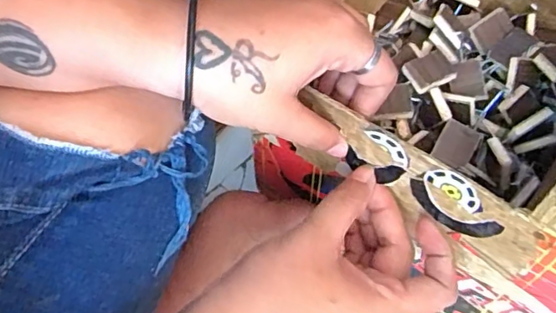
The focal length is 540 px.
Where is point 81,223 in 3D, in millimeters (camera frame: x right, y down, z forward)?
(-89, 30, 244)

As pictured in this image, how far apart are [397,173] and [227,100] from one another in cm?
9.9

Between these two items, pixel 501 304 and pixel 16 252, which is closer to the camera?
pixel 16 252

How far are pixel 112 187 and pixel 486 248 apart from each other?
0.186 metres

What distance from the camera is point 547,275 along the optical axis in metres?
0.255

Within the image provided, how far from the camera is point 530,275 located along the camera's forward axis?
264mm

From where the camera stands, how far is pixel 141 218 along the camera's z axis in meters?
0.258

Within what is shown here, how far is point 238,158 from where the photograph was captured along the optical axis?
0.458m

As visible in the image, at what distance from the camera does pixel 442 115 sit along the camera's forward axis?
0.995 ft

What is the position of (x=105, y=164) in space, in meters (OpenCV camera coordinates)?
(-0.079, 0.004, 0.247)

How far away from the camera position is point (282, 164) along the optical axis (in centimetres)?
35.8

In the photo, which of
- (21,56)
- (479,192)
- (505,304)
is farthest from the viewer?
(505,304)

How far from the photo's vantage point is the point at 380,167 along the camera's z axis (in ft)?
0.936

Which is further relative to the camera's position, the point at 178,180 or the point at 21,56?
the point at 178,180

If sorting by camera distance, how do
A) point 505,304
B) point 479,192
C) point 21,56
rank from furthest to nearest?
1. point 505,304
2. point 479,192
3. point 21,56

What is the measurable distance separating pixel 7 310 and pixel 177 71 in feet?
0.423

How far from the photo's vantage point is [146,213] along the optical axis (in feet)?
0.852

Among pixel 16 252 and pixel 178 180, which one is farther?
pixel 178 180

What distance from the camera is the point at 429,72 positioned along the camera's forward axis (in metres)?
0.310

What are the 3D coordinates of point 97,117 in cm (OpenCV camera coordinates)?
(-8.3, -1.8, 24.9)

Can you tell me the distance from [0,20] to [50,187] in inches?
2.88

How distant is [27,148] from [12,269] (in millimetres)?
54

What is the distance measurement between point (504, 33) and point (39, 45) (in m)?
0.266
